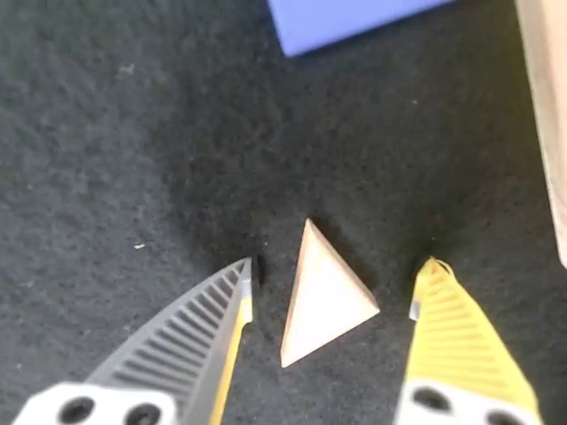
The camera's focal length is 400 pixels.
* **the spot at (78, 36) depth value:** 8.3 centimeters.
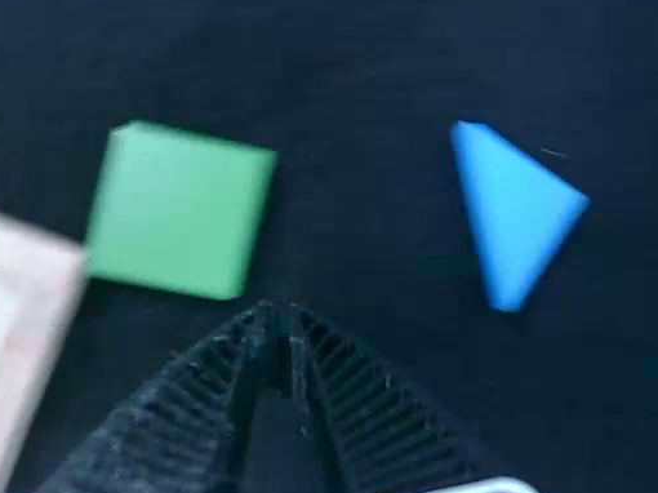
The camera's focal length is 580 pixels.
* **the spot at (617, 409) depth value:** 15.0 centimeters.
